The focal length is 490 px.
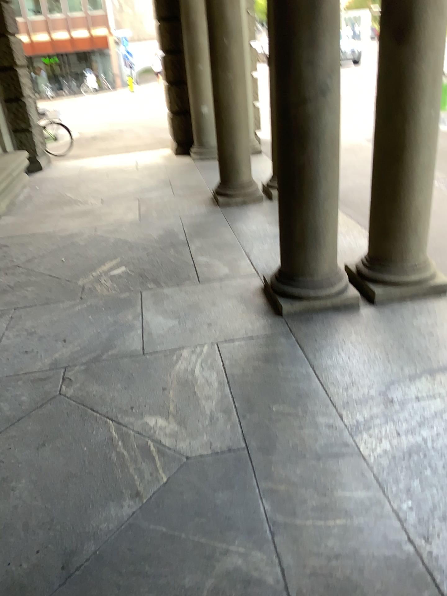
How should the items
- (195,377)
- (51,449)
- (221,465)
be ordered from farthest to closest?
(195,377), (51,449), (221,465)

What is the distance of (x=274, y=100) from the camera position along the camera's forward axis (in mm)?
3072

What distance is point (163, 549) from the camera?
6.22ft

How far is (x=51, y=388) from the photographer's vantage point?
2873 millimetres

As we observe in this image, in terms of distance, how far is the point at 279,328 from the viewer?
3.23 meters

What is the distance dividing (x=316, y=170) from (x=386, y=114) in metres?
0.56

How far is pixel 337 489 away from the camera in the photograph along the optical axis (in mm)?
2078

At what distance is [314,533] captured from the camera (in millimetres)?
1899

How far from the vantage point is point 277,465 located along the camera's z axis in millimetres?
2217

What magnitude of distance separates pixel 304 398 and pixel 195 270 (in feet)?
6.07

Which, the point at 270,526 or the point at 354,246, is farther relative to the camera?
the point at 354,246

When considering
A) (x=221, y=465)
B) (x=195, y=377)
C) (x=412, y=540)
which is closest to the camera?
(x=412, y=540)

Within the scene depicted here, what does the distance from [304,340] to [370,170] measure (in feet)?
4.28

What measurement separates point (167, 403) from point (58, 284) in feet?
6.44

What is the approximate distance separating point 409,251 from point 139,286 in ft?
6.78

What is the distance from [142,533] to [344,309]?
6.58ft

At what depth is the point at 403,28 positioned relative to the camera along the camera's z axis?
296cm

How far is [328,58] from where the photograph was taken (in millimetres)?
3000

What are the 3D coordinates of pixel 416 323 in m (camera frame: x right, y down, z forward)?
(1.24, 0.20, 3.14)

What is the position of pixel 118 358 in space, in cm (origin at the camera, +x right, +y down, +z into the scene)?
(-65, 42, 310)

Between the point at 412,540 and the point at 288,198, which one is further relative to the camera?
the point at 288,198

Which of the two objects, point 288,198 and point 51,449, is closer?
point 51,449

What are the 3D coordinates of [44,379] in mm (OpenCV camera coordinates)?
(-1071, 529, 2965)
